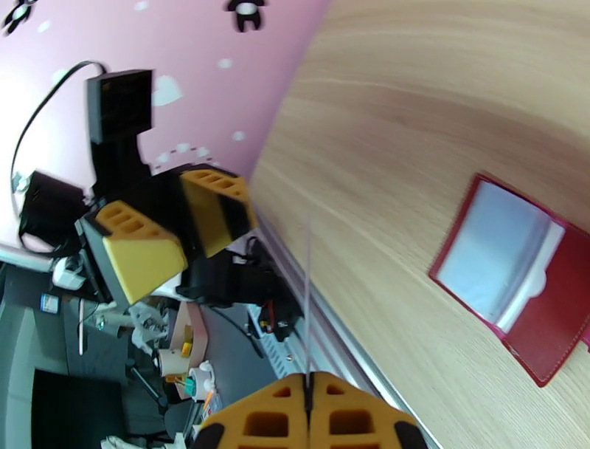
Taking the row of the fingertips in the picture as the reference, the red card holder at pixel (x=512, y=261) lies above it.
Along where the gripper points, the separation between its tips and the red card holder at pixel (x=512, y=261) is 11 centimetres.
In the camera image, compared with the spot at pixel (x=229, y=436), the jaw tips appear higher.
